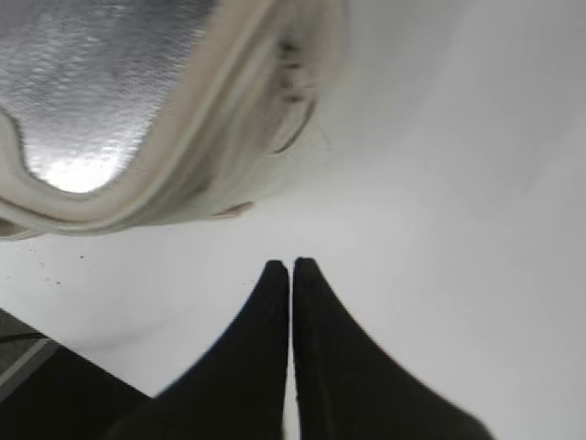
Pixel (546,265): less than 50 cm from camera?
Yes.
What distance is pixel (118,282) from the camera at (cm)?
29.3 cm.
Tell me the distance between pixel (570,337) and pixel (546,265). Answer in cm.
4.0 cm.
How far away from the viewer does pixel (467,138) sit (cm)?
24.0 cm.
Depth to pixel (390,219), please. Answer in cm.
25.2 cm.
